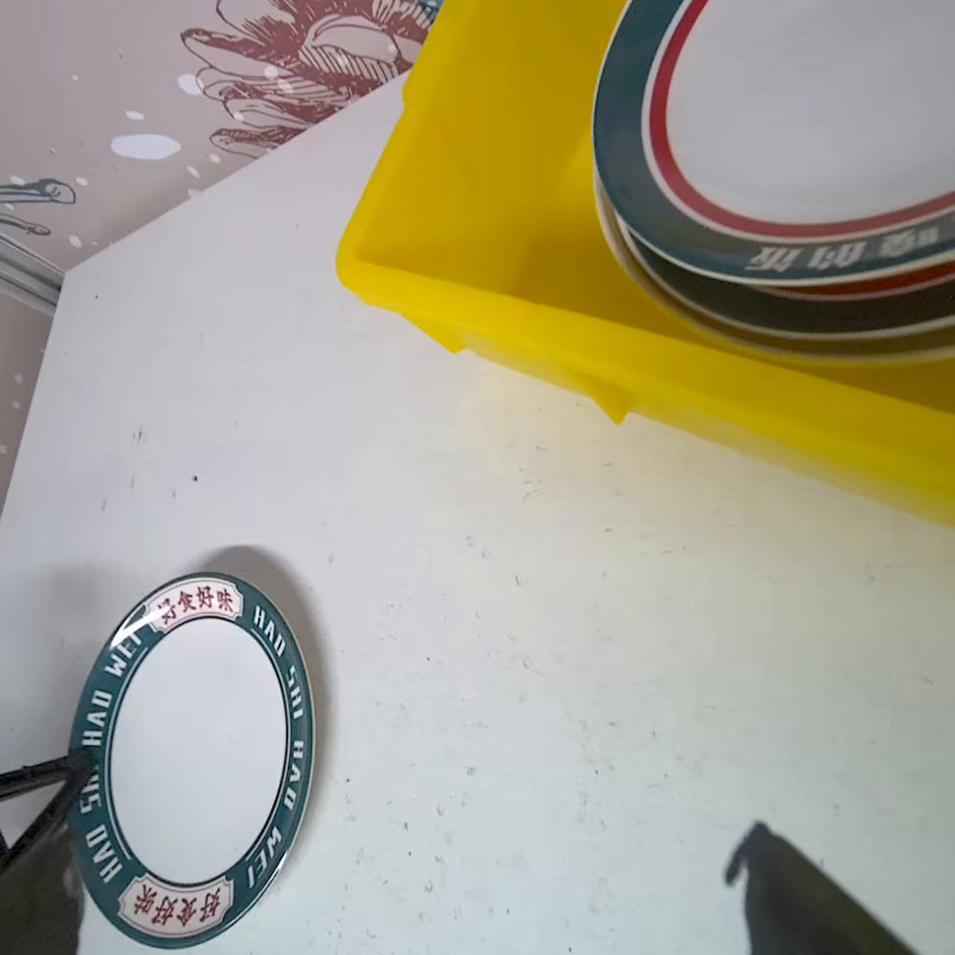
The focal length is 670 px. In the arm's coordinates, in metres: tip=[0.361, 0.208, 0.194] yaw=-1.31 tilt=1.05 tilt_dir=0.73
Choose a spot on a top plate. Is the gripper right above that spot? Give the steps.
Top plate: pixel (816, 145)
Going straight down, the gripper lands at: (737, 829)
Offset right in the picture ≈ 0.076 m
Offset up in the picture ≈ 0.179 m
Picture right, in the arm's axes = (cos(yaw), sin(yaw)) = (cos(-1.31), sin(-1.31)) = (0.258, -0.966)
Picture up, in the arm's axes = (-sin(yaw), cos(yaw)) = (0.966, 0.258)
Move = offset right * picture right + offset up * picture up = 0.076 * (0.258, -0.966) + 0.179 * (0.966, 0.258) = (0.193, -0.027) m
Target = tip + move = (0.361, 0.208) + (0.193, -0.027) = (0.554, 0.181) m
Length of the move = sqrt(0.193^2 + (-0.027)^2) = 0.195 m
Lined up (within 0.02 m)? 0.195 >= 0.02, so no
